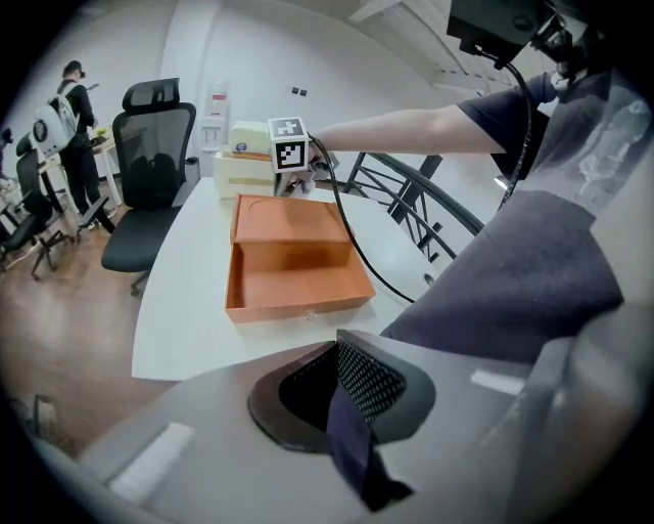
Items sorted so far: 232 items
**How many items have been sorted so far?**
232 items

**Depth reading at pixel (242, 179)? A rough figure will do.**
approx. 0.38 metres

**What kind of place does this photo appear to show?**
It shows an indoor office or workshop room with white walls.

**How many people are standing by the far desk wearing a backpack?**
One

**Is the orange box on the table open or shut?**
Open

